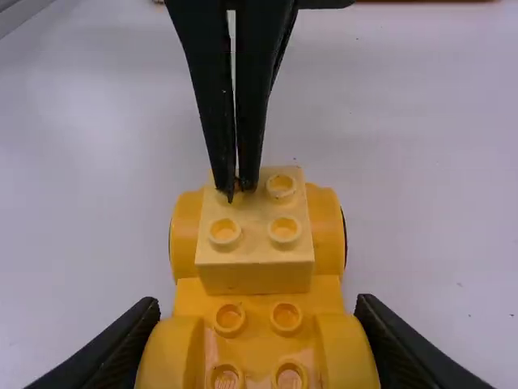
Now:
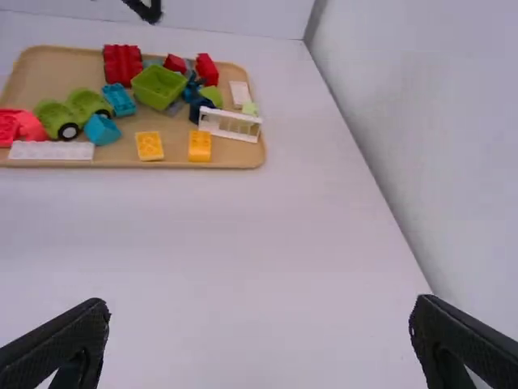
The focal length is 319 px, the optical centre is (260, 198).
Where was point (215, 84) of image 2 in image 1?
out of view
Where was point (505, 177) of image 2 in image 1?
out of view
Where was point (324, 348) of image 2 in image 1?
out of view
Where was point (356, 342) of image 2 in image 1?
out of view
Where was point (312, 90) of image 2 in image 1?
out of view
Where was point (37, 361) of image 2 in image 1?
on the gripper
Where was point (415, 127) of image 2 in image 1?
out of view
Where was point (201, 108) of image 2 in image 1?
out of view
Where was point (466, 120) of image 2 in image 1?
out of view
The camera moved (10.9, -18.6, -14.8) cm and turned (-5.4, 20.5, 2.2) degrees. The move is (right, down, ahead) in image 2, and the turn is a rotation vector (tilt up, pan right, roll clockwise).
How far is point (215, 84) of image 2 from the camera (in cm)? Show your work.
In image 1: out of view, so can't triangulate
Depth by eye ~ 57.1 cm
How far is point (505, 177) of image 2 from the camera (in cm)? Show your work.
In image 1: out of view, so can't triangulate
Depth by eye ~ 36.0 cm
